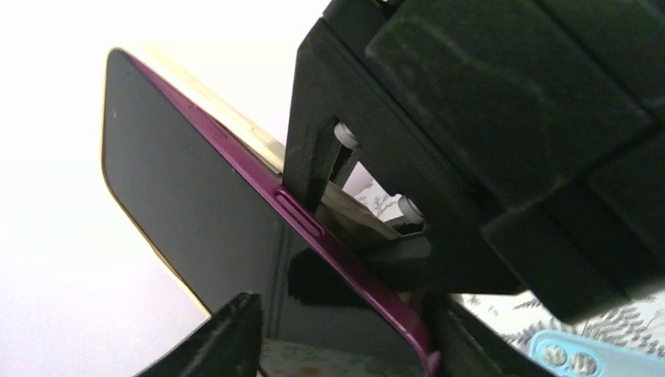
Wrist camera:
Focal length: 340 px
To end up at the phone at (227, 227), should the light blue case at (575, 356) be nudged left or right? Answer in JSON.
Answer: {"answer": "left"}
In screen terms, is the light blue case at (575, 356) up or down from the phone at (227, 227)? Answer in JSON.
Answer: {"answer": "down"}
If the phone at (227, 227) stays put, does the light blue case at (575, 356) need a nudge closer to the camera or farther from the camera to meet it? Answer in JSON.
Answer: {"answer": "closer"}
